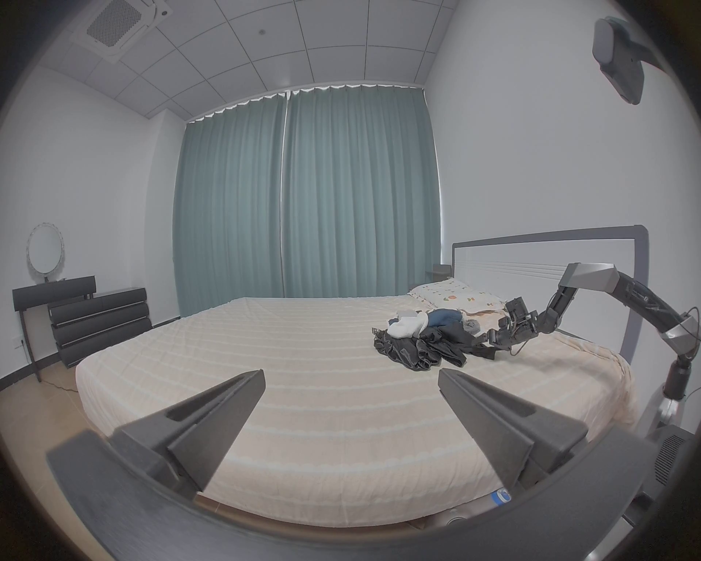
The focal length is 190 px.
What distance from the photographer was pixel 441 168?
5.467 feet

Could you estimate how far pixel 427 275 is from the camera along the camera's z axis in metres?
1.951

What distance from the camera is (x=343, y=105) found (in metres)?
1.712

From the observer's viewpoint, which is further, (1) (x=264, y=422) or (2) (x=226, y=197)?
(2) (x=226, y=197)

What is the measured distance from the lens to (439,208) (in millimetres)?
1842

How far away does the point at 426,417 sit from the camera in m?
0.335

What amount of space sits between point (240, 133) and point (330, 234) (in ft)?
5.784

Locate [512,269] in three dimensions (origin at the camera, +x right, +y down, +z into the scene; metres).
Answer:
(0.914, -0.061, 0.861)

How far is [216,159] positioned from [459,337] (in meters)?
2.930

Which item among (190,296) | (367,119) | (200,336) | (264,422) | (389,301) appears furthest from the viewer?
(190,296)

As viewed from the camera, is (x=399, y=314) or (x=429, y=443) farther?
(x=399, y=314)

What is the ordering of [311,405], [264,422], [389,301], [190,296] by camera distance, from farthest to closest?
[190,296] → [389,301] → [311,405] → [264,422]

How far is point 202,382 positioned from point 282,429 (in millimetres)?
312

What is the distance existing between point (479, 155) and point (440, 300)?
43.15 inches

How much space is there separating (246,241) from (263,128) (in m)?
1.388

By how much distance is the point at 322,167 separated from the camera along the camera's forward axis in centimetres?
181.5

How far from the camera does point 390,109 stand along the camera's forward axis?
170.4cm

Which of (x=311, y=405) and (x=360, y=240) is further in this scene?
(x=360, y=240)

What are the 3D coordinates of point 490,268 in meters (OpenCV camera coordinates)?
(0.919, -0.078, 1.067)

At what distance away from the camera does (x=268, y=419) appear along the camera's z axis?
0.336m

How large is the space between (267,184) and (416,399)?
2.243 m

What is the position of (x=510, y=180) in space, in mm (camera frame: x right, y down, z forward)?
(932, -580, 809)

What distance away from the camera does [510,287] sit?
0.880 m
